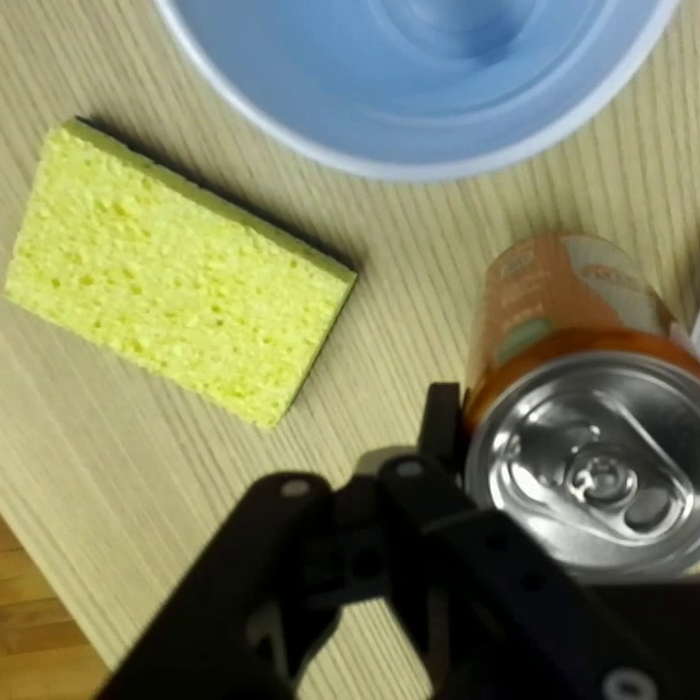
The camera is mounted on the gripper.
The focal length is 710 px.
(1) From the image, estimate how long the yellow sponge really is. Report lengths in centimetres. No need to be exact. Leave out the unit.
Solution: 11
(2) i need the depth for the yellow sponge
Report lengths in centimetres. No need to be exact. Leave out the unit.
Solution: 25
